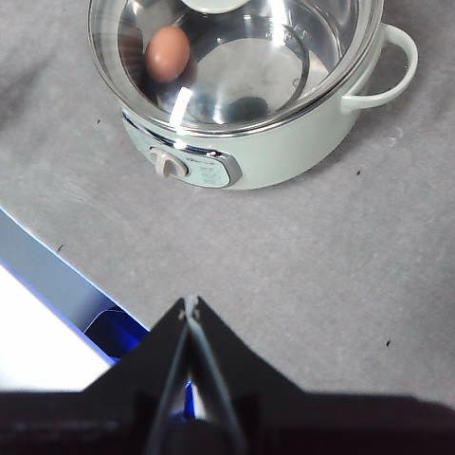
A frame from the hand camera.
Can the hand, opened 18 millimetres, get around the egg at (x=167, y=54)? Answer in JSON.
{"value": false}
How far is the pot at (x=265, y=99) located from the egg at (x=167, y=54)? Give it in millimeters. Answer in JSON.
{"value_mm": 108}
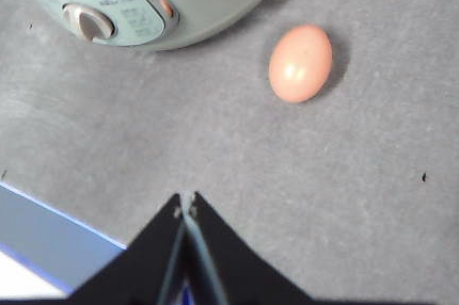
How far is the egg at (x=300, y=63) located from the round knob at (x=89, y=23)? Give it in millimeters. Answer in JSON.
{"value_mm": 155}
